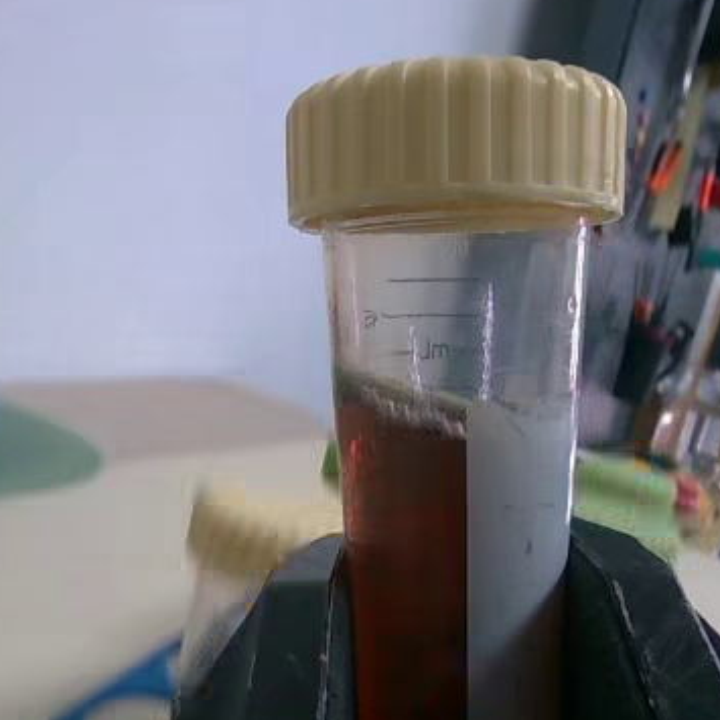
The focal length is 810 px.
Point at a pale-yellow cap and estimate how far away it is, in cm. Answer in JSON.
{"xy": [453, 132], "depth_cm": 6.8}
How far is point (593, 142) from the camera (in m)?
0.07
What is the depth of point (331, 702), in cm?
6.8
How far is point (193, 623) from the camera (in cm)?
15.5
